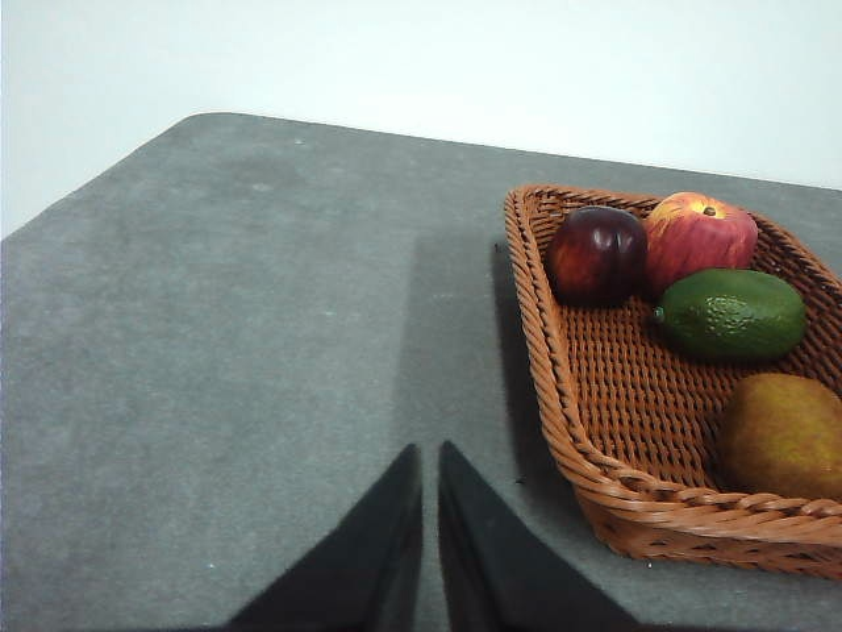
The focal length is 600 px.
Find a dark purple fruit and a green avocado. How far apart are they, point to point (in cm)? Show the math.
Dark purple fruit: pixel (595, 254), depth ≈ 36.6 cm
Green avocado: pixel (733, 315), depth ≈ 32.7 cm
Offset across the image ≈ 7.4 cm
Depth offset = 36.6 - 32.7 = 3.9 cm
Total distance = sqrt(offset across the image^2 + depth offset^2) = sqrt(7.4^2 + 3.9^2) = 8.4 cm
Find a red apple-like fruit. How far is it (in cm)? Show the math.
Pixel: (697, 237)
Edge pixels: (646, 250), (751, 218)
Apparent size = sqrt((751 - 646)^2 + (250 - 218)^2) = 110 px
Physical size ≈ 6.6 cm
Distance from the camera = focal length * physical size / apparent size = 600 * 6.6 / 110 = 36.0 cm
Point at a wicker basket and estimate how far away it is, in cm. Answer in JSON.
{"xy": [553, 382], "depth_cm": 24.0}
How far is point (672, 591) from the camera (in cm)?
23.6
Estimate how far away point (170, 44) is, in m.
0.65
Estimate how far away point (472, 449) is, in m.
0.29
